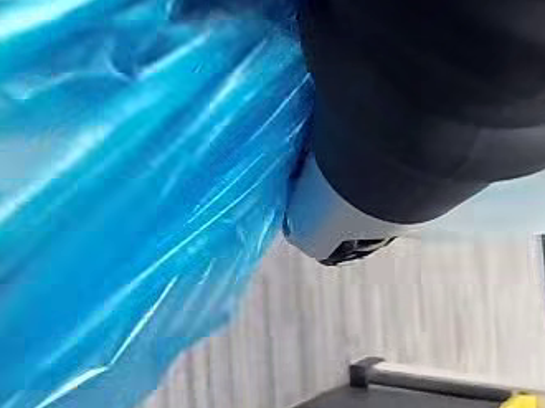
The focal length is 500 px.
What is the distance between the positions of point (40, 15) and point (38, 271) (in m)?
0.045

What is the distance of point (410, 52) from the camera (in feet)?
0.239

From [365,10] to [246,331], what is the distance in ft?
2.970

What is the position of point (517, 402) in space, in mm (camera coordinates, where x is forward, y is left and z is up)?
(901, -450, -363)

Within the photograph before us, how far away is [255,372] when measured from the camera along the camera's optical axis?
0.942m

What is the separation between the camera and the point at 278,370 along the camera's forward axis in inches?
37.80

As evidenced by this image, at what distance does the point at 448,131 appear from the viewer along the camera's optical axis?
8.2cm

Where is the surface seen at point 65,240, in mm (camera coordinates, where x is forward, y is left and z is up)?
(99, 38, -6)

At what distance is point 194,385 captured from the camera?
91.3 cm

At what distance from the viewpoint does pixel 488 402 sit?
0.904 m

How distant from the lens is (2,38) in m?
0.086

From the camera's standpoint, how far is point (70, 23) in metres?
0.090

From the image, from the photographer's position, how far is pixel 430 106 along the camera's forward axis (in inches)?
3.12

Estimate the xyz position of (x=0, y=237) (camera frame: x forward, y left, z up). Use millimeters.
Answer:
(89, 45, -5)
